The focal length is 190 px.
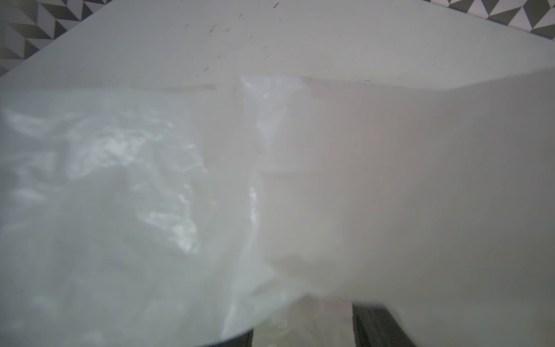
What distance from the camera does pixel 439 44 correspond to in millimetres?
228

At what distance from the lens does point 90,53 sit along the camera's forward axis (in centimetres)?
27.3

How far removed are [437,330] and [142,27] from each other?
463mm

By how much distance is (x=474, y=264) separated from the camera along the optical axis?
5.58 inches

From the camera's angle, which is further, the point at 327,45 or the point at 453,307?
the point at 327,45

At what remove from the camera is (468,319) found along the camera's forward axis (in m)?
0.129

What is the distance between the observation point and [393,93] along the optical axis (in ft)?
0.666

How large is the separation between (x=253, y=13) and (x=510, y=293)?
1.257ft

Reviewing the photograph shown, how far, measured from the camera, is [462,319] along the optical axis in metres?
0.129

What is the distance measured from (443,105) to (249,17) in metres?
0.265

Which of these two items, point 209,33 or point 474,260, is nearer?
point 474,260

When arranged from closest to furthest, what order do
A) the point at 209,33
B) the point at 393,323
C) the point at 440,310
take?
the point at 393,323 < the point at 440,310 < the point at 209,33

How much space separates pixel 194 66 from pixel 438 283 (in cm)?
32.1

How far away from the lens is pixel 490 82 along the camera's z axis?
202mm

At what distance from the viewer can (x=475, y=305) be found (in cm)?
13.2

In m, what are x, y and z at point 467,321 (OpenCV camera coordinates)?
(0.118, 0.090, 0.129)

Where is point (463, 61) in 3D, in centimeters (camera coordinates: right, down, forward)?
(19.2, -12.4, 21.6)

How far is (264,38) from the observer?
25.0 cm

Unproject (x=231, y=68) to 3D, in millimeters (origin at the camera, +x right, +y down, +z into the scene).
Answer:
(-71, -124, 234)

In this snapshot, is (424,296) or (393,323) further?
(424,296)

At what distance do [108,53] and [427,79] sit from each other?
0.408 meters

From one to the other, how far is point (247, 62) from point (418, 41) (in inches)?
8.13

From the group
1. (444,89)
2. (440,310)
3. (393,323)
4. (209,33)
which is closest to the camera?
(393,323)
